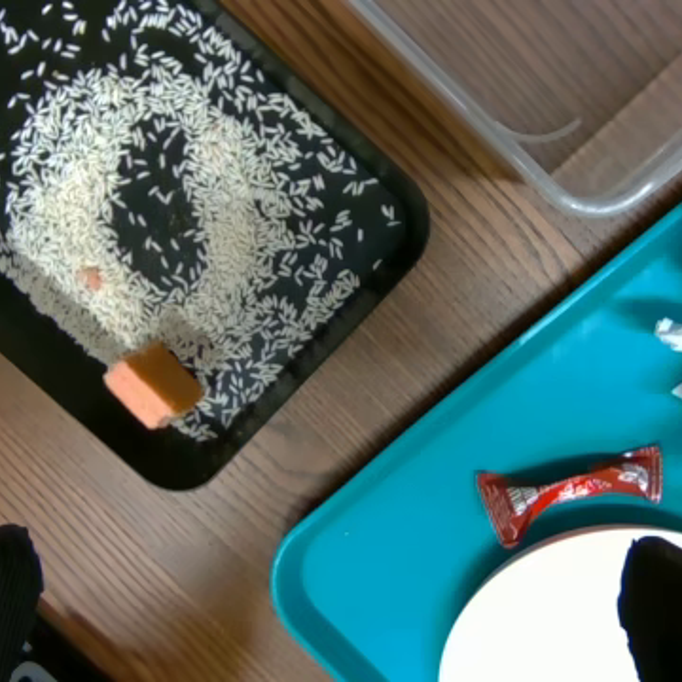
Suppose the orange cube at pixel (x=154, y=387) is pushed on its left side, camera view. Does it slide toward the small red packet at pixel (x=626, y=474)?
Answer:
yes
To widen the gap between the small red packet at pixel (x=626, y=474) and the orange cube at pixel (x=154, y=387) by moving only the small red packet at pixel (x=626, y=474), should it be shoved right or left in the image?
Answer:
right
